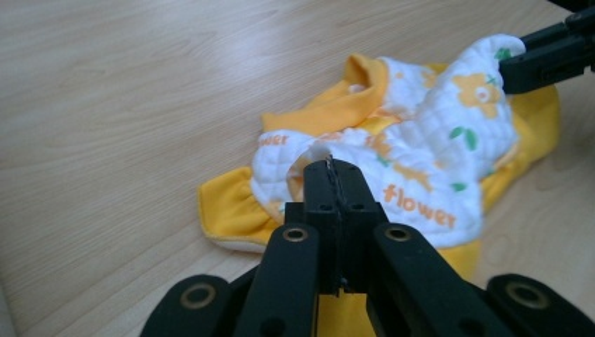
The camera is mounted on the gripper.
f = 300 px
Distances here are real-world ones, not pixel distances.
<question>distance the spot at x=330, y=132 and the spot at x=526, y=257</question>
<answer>approx. 14.0 cm</answer>
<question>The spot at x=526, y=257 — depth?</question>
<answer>approx. 18.1 cm</answer>
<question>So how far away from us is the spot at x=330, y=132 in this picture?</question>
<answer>approx. 19.6 cm</answer>
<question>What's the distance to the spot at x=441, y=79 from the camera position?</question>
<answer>approx. 18.1 cm</answer>
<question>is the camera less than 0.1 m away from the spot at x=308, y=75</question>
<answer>no</answer>
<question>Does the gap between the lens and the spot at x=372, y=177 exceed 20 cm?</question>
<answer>no</answer>
